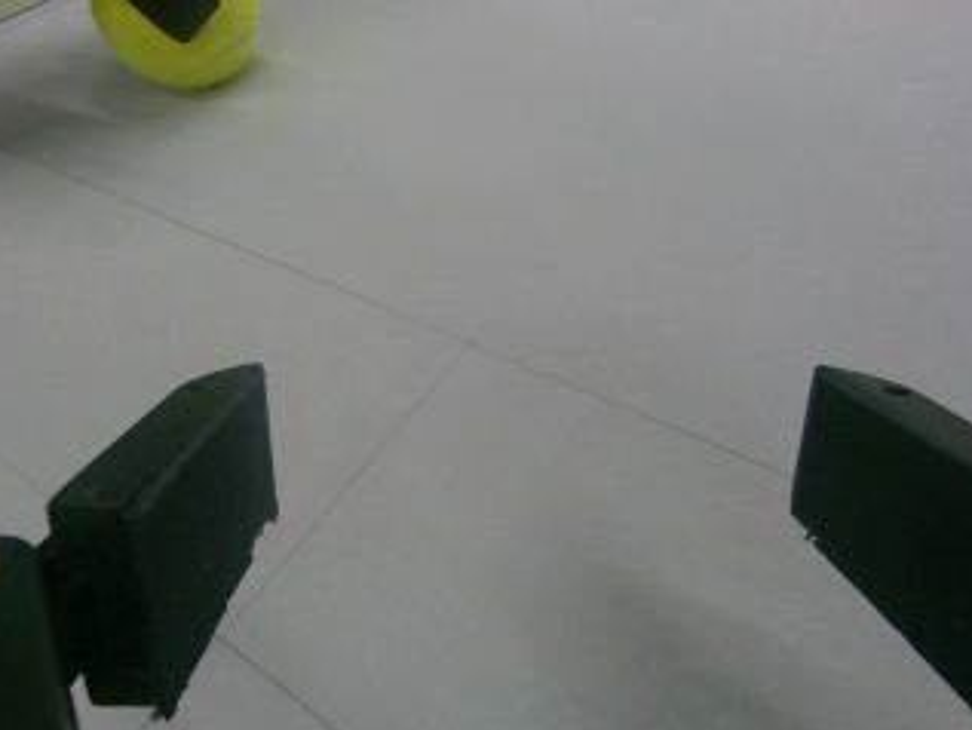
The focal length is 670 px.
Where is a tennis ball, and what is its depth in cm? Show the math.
Position in the image: (194, 65)
Opposite edges: (108, 46), (252, 46)
Size in the image = 252 - 108 = 144 px
Physical size ≈ 5.7 cm
Distance = focal length × physical size / size in the image = 670 × 5.7 / 144 = 26.5 cm
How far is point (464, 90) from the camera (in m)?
0.273
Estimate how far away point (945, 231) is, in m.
0.192
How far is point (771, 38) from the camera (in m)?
0.277
